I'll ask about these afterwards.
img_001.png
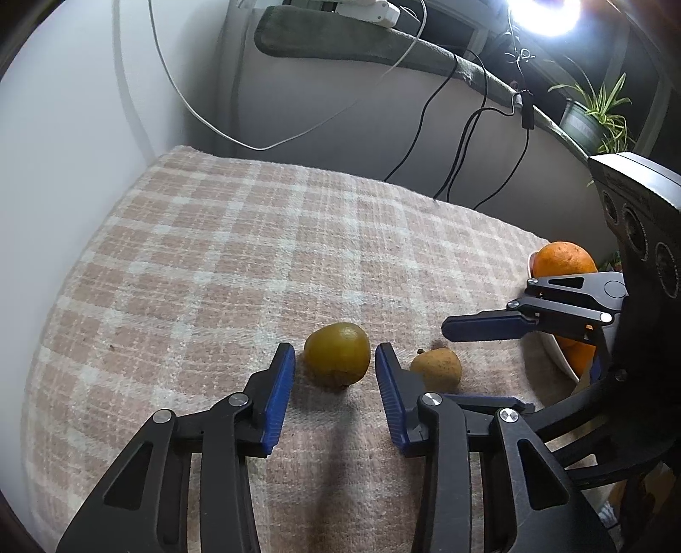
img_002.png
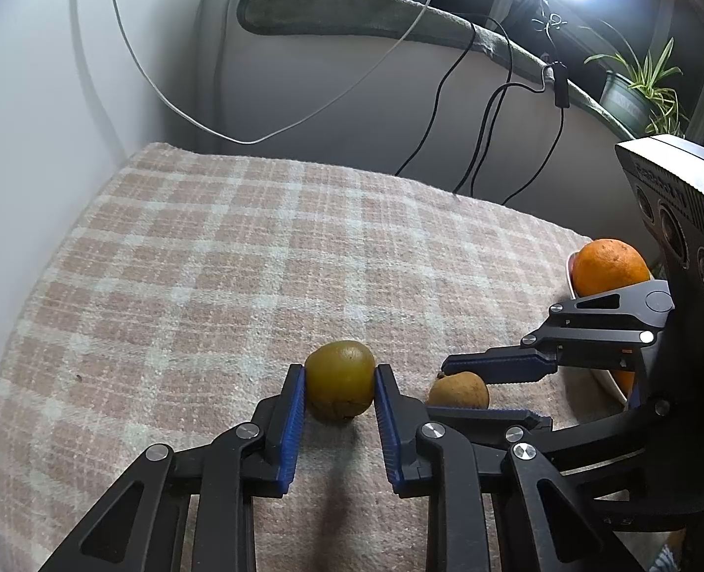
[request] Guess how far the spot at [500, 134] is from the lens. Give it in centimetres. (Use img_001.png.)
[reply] The range from the camera to the spot at [500, 134] is 33.3cm.
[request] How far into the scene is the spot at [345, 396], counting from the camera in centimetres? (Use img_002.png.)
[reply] Along the camera's viewing axis, the spot at [345, 396] is 10.9cm out.
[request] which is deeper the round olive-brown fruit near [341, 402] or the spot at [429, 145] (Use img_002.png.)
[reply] In terms of distance to the camera, between the round olive-brown fruit near [341, 402] and the spot at [429, 145] the larger belongs to the spot at [429, 145].
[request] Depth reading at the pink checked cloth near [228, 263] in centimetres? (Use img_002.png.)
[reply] Relative to the camera, the pink checked cloth near [228, 263] sits at a depth of 16.5cm.
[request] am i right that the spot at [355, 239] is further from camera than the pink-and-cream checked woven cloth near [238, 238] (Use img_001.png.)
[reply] yes
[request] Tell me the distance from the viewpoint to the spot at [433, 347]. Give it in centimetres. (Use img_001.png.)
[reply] The distance between the lens and the spot at [433, 347] is 15.9cm.
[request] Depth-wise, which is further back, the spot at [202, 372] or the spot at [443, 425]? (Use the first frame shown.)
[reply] Depth comparison of the spot at [202, 372] and the spot at [443, 425]: the farther is the spot at [202, 372].
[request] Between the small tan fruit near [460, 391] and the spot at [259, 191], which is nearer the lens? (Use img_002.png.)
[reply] Between the spot at [259, 191] and the small tan fruit near [460, 391], the one that comes first in depth is the small tan fruit near [460, 391].
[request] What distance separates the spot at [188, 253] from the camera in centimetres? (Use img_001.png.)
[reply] In camera coordinates, the spot at [188, 253] has a depth of 15.6cm.
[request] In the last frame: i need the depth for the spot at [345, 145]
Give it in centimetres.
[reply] The spot at [345, 145] is at a depth of 38.9cm.
